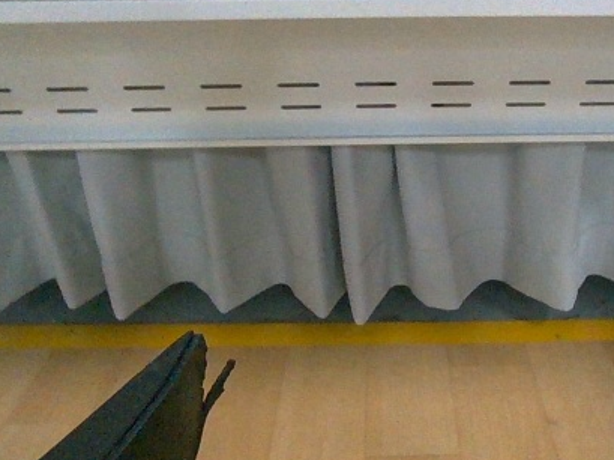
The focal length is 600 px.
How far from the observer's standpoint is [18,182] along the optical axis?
85.1 cm

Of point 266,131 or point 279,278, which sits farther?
point 279,278

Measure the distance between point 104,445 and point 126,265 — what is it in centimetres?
84.6

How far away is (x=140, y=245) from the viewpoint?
908 millimetres

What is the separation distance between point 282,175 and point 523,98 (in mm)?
320

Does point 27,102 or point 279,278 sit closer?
point 27,102

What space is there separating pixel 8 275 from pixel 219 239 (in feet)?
1.136

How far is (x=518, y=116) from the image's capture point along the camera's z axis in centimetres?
71.0

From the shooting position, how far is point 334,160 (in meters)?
0.774

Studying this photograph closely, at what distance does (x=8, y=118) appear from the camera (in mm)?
779

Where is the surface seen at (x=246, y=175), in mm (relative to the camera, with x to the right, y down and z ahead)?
(-84, -79, 864)

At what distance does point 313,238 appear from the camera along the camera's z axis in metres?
0.840

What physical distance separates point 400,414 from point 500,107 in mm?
419

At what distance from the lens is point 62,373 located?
91.3 cm

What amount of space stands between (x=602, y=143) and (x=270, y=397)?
58.2 centimetres

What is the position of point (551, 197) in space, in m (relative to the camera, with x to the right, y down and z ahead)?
(0.336, -0.044, 0.789)

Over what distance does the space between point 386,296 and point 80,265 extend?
466 millimetres

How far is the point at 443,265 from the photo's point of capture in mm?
854

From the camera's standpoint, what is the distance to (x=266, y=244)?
3.008 feet

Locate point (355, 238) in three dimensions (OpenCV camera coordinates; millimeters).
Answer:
(68, 11, 832)
